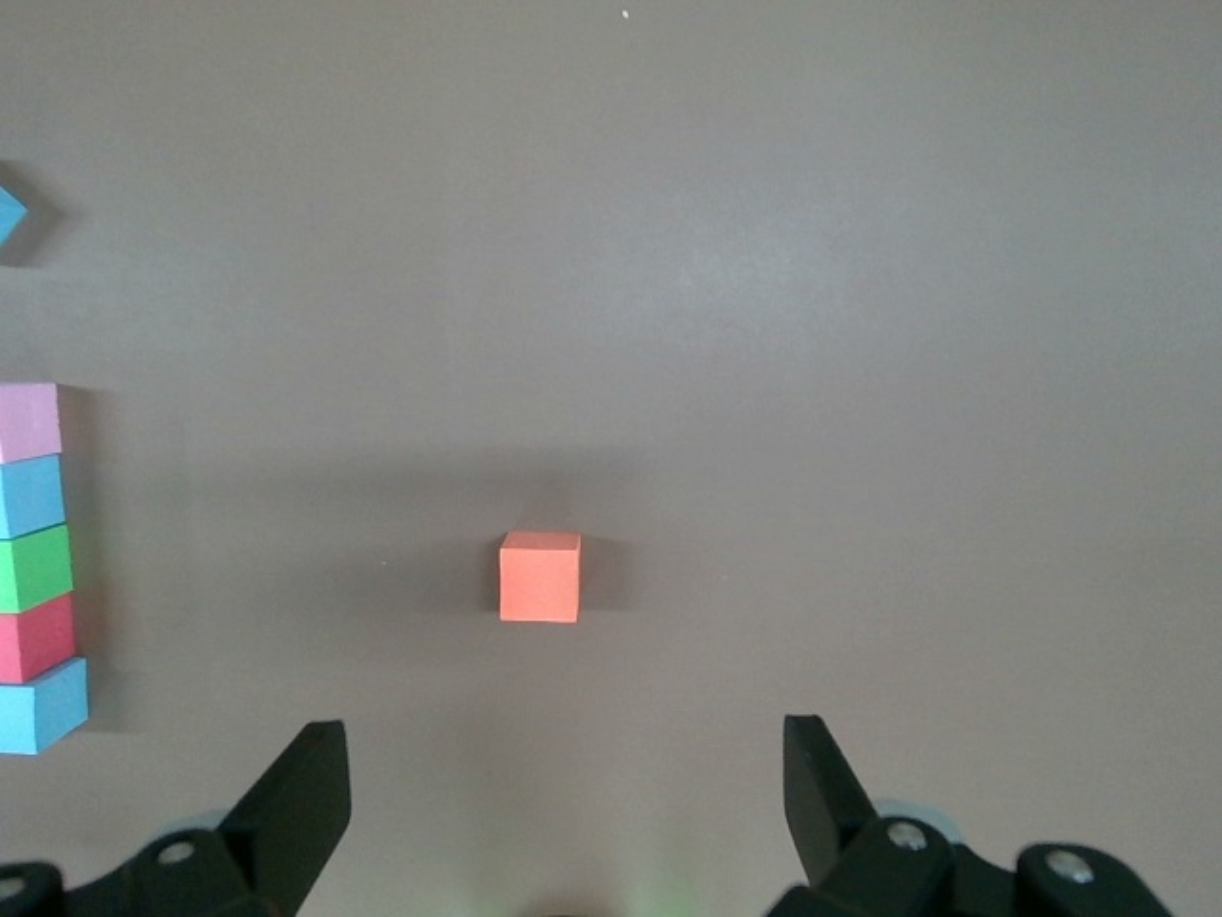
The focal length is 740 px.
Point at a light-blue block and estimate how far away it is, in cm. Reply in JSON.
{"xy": [44, 707], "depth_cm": 61.8}
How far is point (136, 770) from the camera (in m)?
0.677
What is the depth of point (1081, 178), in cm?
59.9
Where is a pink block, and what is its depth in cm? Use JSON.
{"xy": [27, 405], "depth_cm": 59.6}
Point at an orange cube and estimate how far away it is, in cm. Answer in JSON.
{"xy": [541, 562], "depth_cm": 58.7}
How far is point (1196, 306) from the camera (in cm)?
61.4
